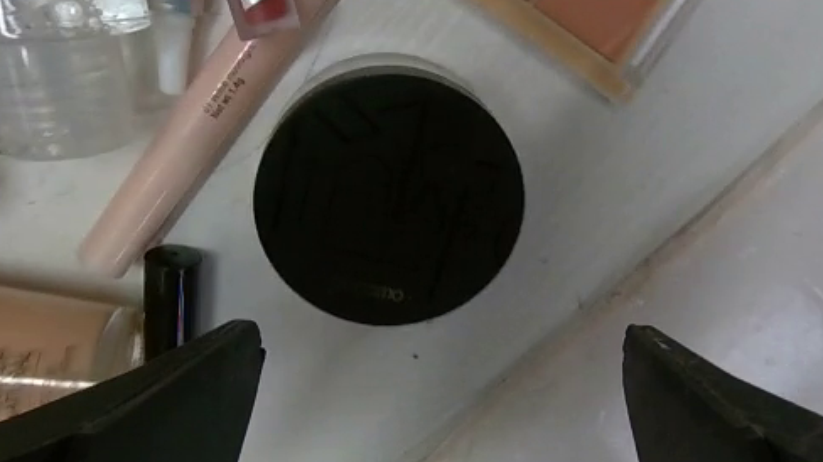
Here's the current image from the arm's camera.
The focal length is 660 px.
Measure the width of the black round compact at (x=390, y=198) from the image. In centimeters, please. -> 6.2
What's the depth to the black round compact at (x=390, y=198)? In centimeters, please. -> 15.2
